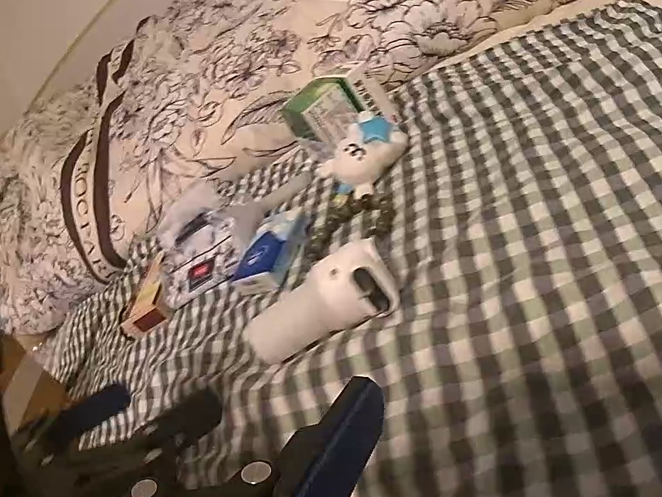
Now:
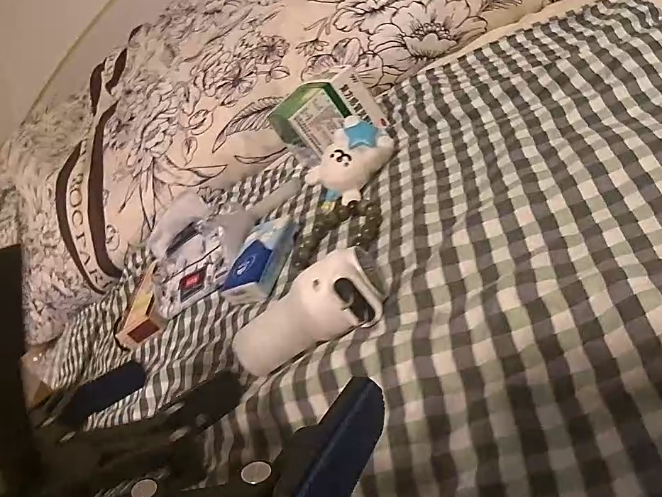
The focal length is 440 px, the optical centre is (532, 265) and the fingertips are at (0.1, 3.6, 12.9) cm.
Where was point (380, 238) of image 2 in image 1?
[394, 231]
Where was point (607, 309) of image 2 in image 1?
[621, 300]
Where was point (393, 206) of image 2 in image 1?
[407, 200]
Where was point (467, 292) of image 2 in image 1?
[483, 283]
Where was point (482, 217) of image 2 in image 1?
[496, 212]
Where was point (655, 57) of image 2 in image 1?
out of view
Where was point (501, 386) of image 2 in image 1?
[518, 373]
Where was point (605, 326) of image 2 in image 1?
[619, 317]
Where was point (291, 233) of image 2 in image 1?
[303, 226]
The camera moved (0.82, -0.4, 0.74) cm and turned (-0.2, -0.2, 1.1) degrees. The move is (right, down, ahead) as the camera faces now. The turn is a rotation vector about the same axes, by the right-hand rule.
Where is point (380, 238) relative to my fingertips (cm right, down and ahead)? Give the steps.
Match in image 1: (394, 231)
Lens distortion: too large to triangulate
Depth ~ 27.7 cm
Right of the camera ~ -10.0 cm
Down from the camera ~ -1.8 cm
Offset = (right, down, depth) - fingertips = (-10.0, -1.8, 27.7) - (0.1, 3.6, 12.9) = (-10.1, -5.4, 14.8) cm
Would the fingertips close on that exact spot? no
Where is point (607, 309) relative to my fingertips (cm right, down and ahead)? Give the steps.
Match in image 1: (621, 300)
Lens distortion: small
Corrected for the turn = (621, 300) rotated by (0.2, 0.2, -1.1) degrees = (623, 297)
Disparity in x = 623 - 607 = 16 px
Pixels from centre = 623 - 532 = 91 px
Depth = (focal length * move right - pixels from centre * move ahead) / disparity = (440 * 0.82 - 91 * 0.74) / 16 = (360.8 - 67.34) / 16 = 293.46 / 16 = 18.3 cm
Right of the camera = (x - centre x) * depth / focal length = (607 - 532) * 18.3 / 440 = 3.1 cm
Down from the camera = (y - centre y) * depth / focal length = (309 - 265) * 18.3 / 440 = 1.8 cm
Offset = (right, down, depth) - fingertips = (3.1, 1.8, 18.3) - (0.1, 3.6, 12.9) = (3.0, -1.8, 5.4) cm
Would the fingertips close on that exact spot? no
